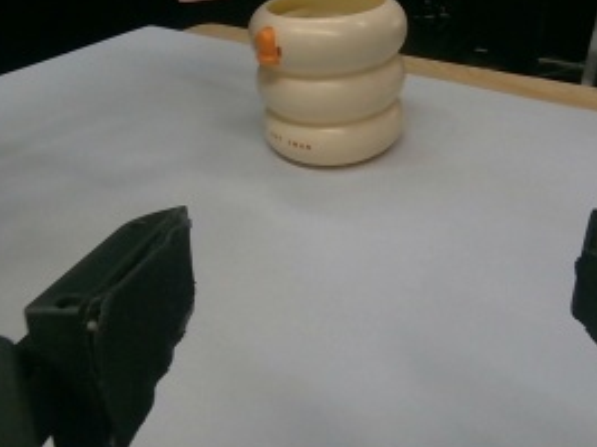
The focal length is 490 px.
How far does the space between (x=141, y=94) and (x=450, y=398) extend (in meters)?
0.401

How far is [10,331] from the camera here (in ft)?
0.805

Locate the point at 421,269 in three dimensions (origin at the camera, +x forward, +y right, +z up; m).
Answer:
(0.246, 0.063, -0.023)

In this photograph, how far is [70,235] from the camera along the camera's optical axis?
0.995 feet

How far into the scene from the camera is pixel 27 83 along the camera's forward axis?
0.530m

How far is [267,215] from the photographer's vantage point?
29.8cm

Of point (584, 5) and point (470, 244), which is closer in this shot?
point (470, 244)

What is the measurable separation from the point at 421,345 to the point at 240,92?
31.8 centimetres

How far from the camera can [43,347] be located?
0.066m

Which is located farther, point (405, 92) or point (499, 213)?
point (405, 92)

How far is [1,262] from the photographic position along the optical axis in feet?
0.951

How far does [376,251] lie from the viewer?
261mm

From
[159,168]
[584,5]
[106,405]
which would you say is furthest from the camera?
[584,5]

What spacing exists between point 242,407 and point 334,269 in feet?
0.279

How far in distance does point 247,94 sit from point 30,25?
1.806ft

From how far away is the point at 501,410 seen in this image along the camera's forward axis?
0.182 m

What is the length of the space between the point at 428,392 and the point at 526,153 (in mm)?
204

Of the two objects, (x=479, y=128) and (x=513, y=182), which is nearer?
(x=513, y=182)

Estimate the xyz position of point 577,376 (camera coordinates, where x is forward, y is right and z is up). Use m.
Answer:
(0.189, 0.113, -0.062)

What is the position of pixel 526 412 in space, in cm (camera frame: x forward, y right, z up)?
(18.0, 8.7, -7.2)

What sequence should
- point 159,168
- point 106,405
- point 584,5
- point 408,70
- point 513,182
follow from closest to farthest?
1. point 106,405
2. point 513,182
3. point 159,168
4. point 408,70
5. point 584,5

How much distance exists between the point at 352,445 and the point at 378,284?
8.3 cm

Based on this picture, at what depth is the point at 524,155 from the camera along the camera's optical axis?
12.58 inches
